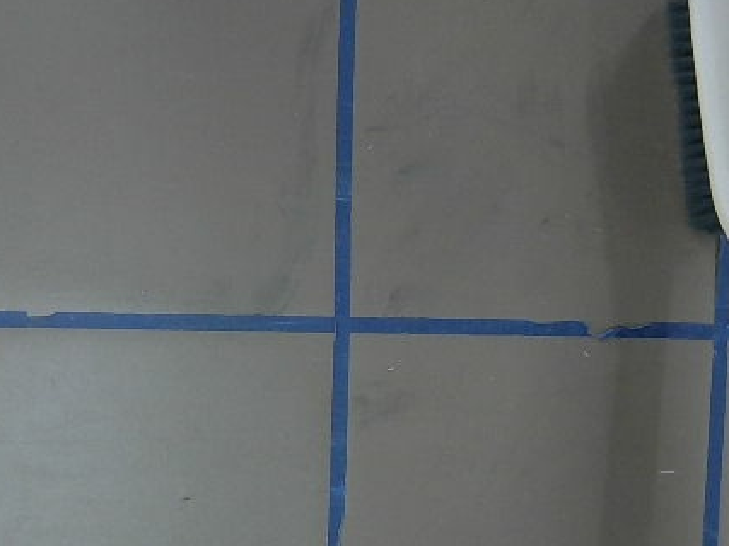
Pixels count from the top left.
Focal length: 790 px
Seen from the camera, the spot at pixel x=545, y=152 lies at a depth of 0.48 meters.
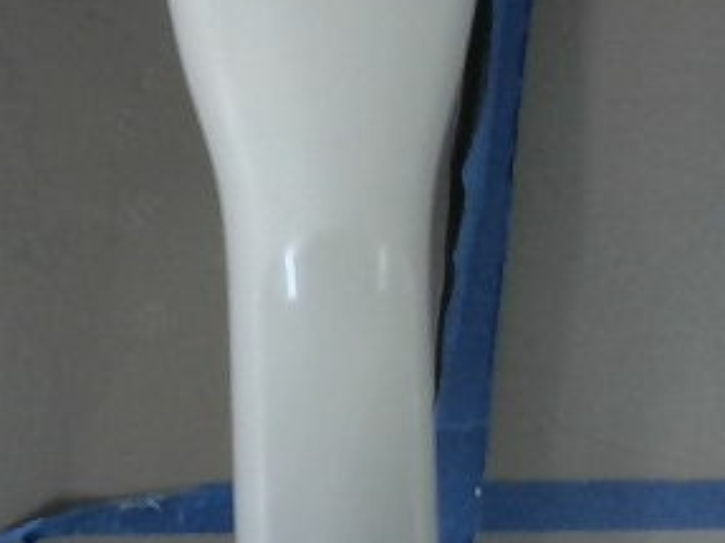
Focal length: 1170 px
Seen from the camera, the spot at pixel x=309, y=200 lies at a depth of 0.12 meters.
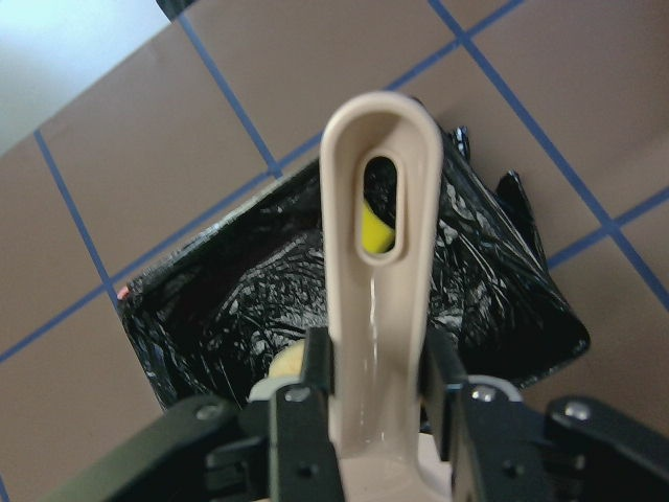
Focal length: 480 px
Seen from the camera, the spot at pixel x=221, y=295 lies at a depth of 0.49 meters.
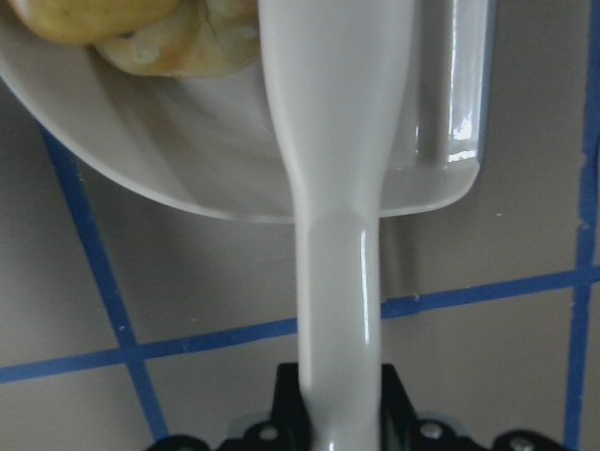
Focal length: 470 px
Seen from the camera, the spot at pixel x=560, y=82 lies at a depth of 0.20 meters.
